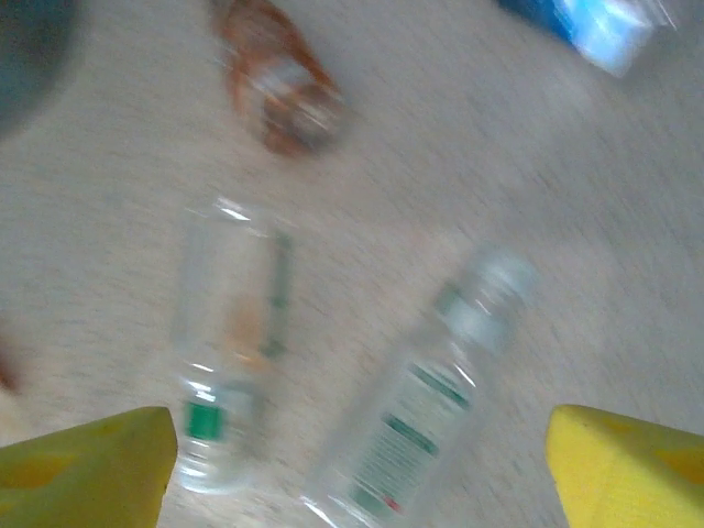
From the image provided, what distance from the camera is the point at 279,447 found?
0.885 feet

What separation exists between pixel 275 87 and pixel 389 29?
0.379 feet

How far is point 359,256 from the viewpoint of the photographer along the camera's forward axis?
280mm

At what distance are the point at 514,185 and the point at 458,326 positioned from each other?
95 millimetres

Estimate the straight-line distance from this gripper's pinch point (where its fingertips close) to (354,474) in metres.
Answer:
0.124

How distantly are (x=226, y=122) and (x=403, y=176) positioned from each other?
0.447 ft

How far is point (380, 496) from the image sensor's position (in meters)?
0.197

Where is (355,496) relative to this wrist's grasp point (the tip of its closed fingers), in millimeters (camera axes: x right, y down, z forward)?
(0, 71, 105)

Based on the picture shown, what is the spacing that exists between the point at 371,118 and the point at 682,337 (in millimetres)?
230

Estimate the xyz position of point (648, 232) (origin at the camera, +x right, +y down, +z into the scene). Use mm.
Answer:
(174, -21, 252)

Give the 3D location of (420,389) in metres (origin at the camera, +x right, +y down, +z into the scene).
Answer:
(0.032, 0.058, 0.205)

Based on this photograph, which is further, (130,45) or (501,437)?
(130,45)

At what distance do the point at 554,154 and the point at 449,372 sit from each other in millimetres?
158

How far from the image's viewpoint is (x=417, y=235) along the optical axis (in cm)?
27.6

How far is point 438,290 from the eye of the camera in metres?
0.268

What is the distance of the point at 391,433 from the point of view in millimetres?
201

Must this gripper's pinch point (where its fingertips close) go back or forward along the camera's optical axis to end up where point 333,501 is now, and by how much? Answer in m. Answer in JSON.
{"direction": "forward", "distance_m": 0.106}

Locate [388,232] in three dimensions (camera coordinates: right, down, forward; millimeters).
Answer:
(23, -23, 279)

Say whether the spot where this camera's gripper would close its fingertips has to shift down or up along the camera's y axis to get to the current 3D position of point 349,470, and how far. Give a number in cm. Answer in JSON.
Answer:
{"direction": "down", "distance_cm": 6.0}

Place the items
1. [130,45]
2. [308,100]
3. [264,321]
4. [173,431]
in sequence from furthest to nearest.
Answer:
[130,45], [264,321], [308,100], [173,431]

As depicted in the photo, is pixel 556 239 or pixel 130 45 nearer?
pixel 556 239

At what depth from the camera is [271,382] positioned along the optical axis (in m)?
0.277

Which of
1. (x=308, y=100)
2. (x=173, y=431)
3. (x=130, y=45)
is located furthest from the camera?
(x=130, y=45)

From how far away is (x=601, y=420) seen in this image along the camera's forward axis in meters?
0.080

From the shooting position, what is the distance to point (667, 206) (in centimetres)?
25.3

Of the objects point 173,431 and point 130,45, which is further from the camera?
point 130,45

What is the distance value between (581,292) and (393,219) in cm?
12.1
